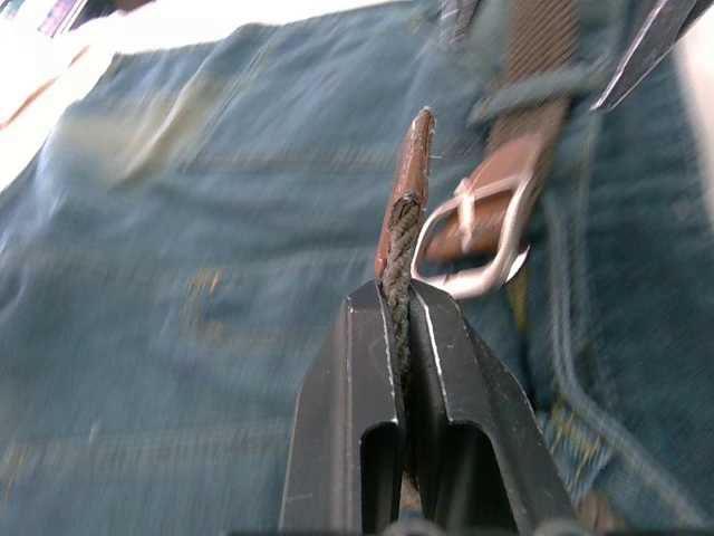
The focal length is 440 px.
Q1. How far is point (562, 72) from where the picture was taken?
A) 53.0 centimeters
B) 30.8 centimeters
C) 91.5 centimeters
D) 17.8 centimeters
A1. D

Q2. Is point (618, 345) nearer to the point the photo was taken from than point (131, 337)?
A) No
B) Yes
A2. B

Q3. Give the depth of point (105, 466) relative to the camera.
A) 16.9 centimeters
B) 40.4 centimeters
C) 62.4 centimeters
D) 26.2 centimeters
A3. A

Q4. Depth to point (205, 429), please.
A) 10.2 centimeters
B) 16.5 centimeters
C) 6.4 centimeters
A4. B

